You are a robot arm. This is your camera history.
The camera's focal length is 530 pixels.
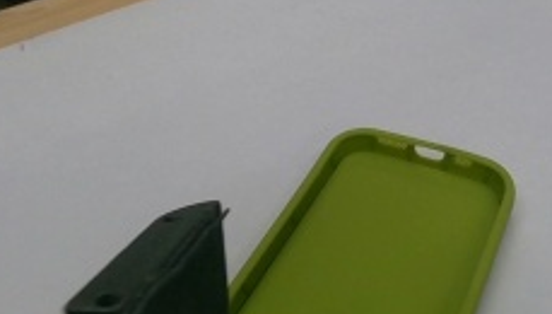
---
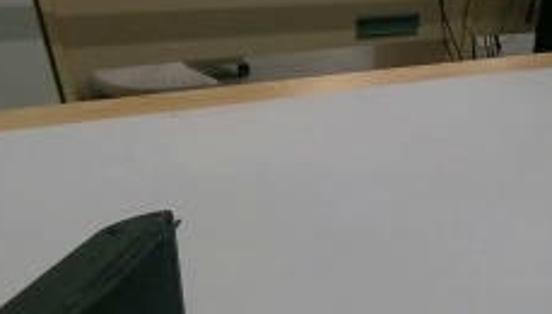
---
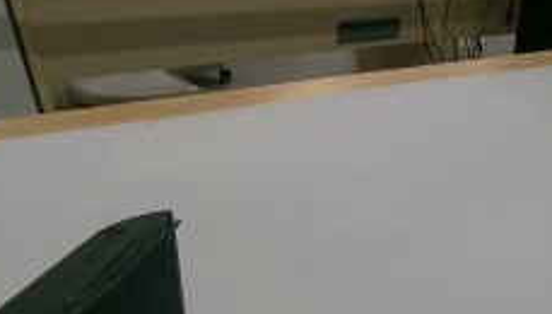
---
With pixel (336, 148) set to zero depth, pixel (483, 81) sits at 0.118 m.
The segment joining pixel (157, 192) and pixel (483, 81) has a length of 0.323 m.
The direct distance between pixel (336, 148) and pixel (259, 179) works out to 0.065 m.
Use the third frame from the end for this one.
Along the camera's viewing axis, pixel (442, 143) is 0.222 m out.
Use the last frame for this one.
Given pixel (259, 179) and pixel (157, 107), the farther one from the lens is pixel (157, 107).
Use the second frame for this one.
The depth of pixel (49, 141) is 0.376 m.
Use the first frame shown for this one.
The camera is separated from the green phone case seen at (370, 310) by 0.170 m.
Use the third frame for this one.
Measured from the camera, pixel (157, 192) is 0.319 m away.
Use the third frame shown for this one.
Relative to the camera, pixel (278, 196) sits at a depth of 0.309 m.
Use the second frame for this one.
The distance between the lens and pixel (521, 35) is 1.719 m.
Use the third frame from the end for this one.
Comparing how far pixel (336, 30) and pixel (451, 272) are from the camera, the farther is pixel (336, 30).
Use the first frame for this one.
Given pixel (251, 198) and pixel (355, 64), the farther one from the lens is pixel (355, 64).
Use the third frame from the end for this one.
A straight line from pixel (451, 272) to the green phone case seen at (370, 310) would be 0.032 m long.
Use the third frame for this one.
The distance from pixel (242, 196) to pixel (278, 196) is 0.021 m.
